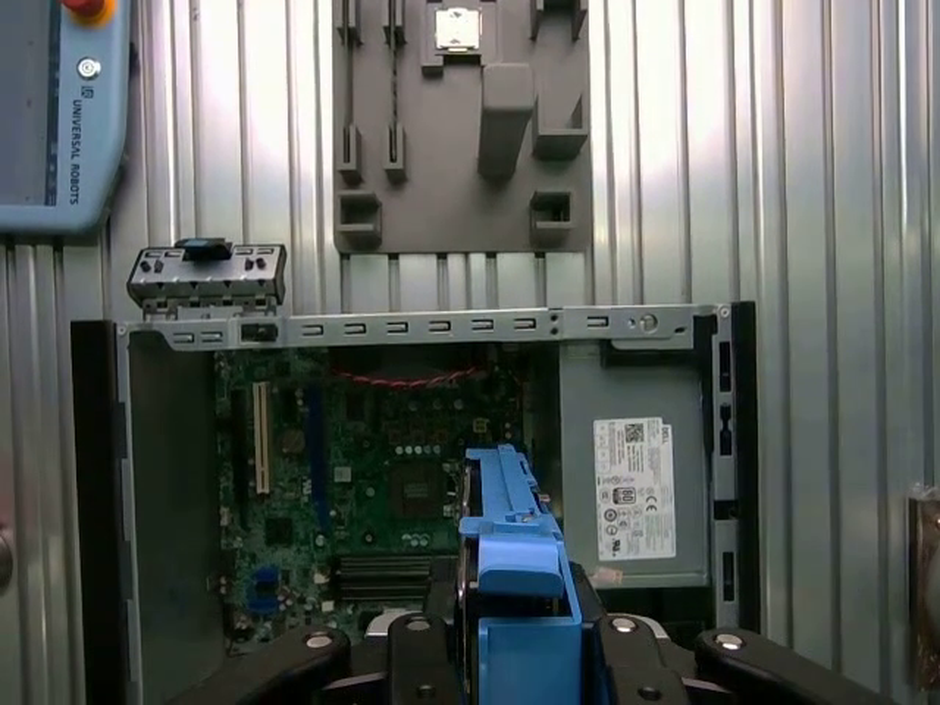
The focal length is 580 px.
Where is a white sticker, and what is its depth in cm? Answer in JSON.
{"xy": [632, 470], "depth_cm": 31.7}
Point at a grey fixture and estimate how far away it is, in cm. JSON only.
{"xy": [457, 132], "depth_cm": 46.5}
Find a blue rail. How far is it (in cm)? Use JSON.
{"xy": [510, 536], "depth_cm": 13.2}
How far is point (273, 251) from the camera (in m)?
0.349
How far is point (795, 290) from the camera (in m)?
0.474
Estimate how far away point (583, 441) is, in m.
0.317
